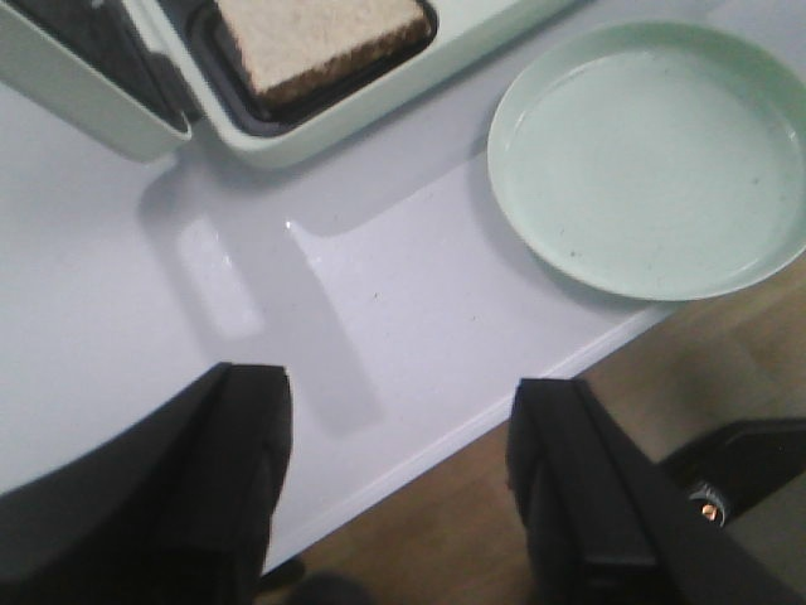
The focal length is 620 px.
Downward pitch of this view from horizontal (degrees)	70
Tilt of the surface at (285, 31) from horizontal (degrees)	3
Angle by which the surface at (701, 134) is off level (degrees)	2
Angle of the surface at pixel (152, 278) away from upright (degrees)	90
